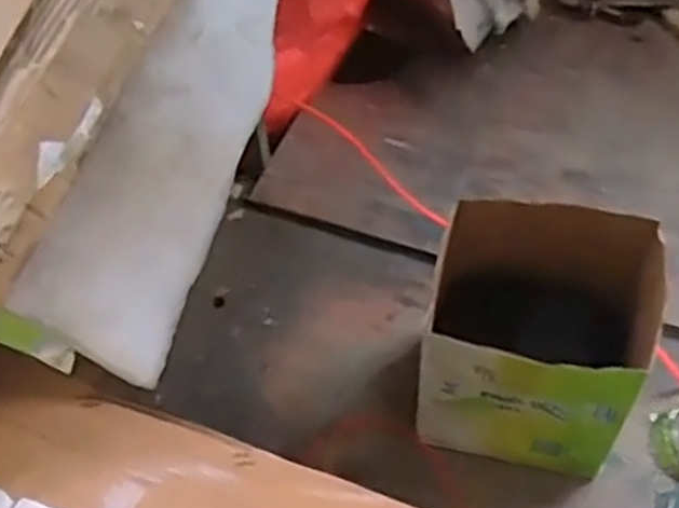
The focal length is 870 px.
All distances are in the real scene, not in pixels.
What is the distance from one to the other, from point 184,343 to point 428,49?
2.233 feet

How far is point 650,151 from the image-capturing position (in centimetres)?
136.3

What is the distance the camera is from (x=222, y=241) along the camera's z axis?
1340mm

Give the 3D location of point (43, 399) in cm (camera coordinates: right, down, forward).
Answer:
(-19.6, 9.7, 58.1)

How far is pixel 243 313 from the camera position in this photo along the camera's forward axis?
50.70 inches

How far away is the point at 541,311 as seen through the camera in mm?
1119

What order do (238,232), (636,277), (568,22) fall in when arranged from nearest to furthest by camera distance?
(636,277) → (238,232) → (568,22)

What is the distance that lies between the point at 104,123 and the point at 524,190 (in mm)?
877

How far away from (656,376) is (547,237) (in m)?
0.297

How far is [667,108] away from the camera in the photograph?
1417mm

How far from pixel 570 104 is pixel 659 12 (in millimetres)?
283

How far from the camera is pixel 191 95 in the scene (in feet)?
2.131

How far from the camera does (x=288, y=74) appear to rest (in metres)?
1.364

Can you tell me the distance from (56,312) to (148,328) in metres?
0.071

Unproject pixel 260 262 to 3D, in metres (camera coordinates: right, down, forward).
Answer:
(-0.119, 0.013, 1.324)

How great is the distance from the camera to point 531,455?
1.086m

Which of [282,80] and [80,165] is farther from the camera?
[282,80]

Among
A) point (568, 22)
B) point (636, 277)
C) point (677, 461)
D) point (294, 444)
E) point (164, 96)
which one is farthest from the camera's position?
point (568, 22)

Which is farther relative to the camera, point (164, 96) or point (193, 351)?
point (193, 351)

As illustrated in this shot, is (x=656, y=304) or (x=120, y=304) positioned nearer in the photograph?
(x=120, y=304)

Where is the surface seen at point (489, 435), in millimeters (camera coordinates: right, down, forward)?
(186, 225, 1070)

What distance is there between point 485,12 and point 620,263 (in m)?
0.546

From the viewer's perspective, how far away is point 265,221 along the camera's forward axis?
53.25 inches
